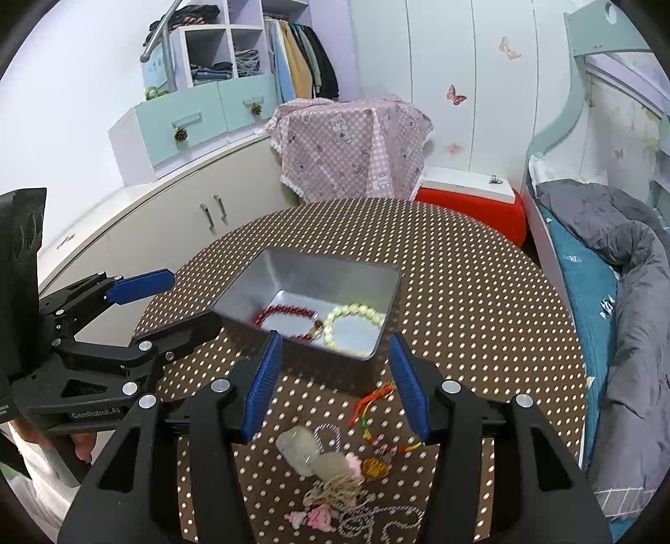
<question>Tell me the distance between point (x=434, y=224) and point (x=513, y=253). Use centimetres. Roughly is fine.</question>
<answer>13 cm</answer>
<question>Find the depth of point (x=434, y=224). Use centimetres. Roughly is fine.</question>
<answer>37 cm</answer>
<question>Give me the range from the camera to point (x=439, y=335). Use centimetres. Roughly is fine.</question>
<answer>23 cm</answer>
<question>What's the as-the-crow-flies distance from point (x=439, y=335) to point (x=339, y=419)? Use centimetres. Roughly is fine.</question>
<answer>12 cm</answer>
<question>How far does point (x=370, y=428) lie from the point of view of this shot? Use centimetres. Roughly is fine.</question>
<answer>17 cm</answer>
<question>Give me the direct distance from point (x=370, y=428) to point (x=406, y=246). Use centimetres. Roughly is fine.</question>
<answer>24 cm</answer>
